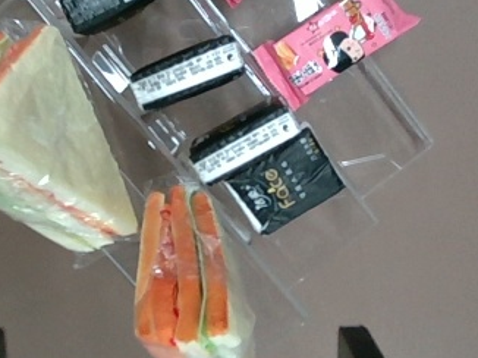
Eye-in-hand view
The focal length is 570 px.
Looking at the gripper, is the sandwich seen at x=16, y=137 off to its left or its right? left
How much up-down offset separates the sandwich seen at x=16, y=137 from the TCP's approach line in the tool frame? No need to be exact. 0.04 meters up
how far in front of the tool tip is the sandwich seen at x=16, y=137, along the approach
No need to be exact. around 0.12 meters
